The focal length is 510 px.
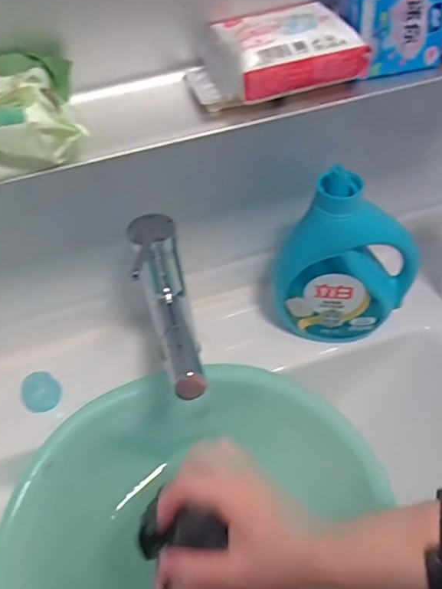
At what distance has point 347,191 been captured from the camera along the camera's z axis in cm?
48.6

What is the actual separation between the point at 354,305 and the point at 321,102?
23.8 centimetres

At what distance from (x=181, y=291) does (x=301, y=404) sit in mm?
185

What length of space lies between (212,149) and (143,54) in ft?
0.69

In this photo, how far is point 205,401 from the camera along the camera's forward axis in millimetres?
597

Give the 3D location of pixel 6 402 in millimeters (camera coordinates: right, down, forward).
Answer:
(-251, 127, 603)

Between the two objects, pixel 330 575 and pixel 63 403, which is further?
pixel 63 403

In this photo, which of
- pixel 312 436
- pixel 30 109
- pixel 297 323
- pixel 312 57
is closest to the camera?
pixel 30 109

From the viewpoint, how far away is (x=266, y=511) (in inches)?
14.05

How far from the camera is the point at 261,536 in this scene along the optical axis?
0.35 metres

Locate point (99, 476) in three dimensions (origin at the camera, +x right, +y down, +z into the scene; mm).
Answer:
(-135, 204, 572)

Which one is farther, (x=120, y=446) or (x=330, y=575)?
(x=120, y=446)

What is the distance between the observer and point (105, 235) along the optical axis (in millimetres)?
598

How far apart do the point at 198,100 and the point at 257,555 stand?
0.34 m

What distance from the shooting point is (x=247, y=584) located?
349mm

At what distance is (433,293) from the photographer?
65.6 cm

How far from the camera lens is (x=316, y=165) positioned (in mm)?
671

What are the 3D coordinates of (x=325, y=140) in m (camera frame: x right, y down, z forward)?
(0.131, -0.193, 0.640)

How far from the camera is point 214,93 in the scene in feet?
1.32

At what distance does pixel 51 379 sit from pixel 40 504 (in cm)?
13.9

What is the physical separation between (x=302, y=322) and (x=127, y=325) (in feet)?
0.70

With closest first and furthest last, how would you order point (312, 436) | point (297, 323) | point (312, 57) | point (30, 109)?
1. point (30, 109)
2. point (312, 57)
3. point (312, 436)
4. point (297, 323)

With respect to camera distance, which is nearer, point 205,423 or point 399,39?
point 399,39
